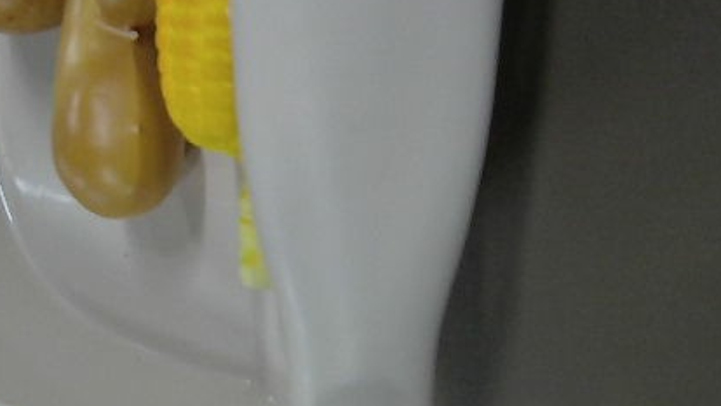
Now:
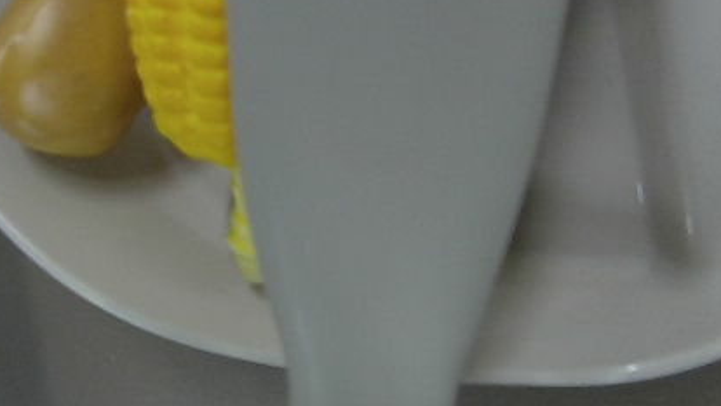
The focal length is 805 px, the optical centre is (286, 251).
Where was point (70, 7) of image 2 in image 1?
moved
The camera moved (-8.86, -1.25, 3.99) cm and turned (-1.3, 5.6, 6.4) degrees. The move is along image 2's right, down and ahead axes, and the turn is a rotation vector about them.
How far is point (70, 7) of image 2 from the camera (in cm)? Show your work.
Match in image 1: it moved, so can't triangulate
Depth ≈ 17.1 cm
